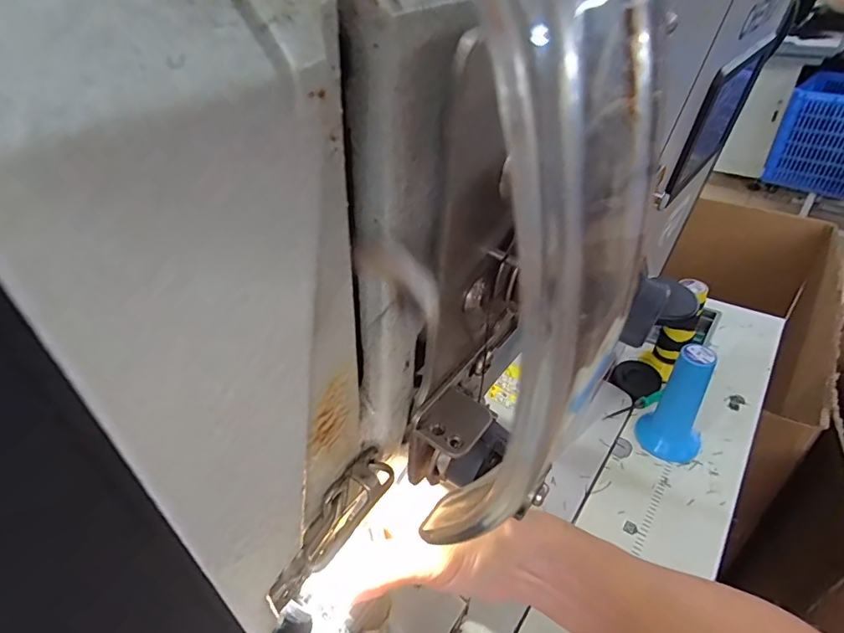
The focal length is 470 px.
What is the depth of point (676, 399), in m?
0.441
